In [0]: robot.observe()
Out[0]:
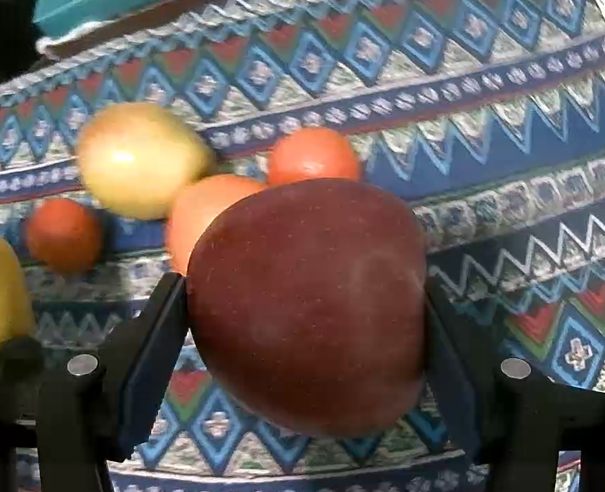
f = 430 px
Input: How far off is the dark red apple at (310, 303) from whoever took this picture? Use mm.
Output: 95 millimeters.
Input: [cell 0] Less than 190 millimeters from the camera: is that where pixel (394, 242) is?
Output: Yes.
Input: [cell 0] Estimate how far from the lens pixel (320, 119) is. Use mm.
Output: 244 millimeters.
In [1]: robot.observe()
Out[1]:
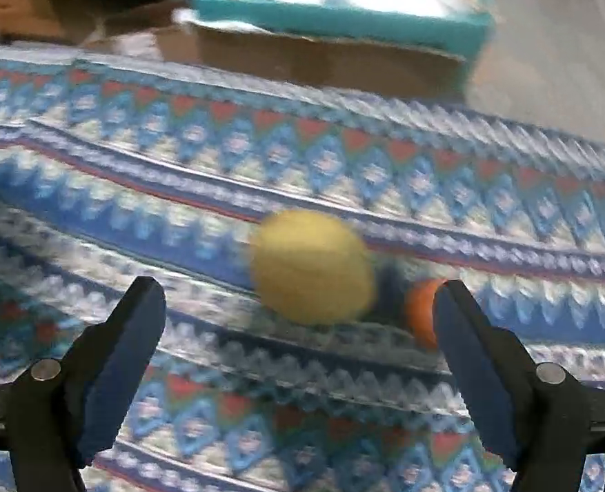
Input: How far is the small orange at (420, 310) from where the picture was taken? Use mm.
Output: 257 millimeters.
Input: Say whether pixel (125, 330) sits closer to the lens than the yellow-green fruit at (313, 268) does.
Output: Yes.
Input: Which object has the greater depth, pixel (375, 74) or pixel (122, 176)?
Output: Pixel (375, 74).
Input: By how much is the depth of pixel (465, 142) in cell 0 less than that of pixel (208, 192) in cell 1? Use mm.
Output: 91 millimeters.
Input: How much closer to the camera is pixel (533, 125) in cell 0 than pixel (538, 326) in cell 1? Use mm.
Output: 68 millimeters.
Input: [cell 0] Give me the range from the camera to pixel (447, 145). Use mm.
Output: 223 millimeters.
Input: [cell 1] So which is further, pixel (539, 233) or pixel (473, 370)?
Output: Pixel (539, 233).
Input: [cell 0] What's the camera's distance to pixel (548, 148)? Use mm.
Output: 204 millimeters.
